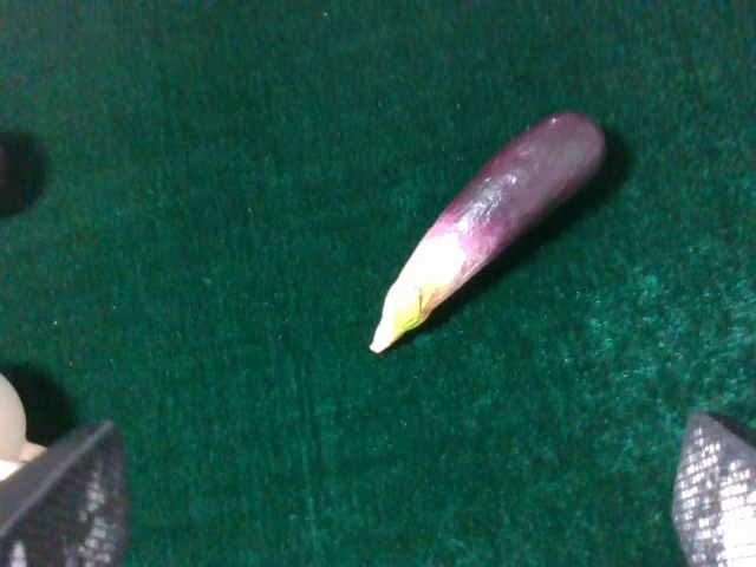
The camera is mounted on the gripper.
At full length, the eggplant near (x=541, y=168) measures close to 6.0 inches.
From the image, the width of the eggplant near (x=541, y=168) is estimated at 1.5 inches.
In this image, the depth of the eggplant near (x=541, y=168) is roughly 15.1 inches.
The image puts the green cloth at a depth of 18.0 inches.
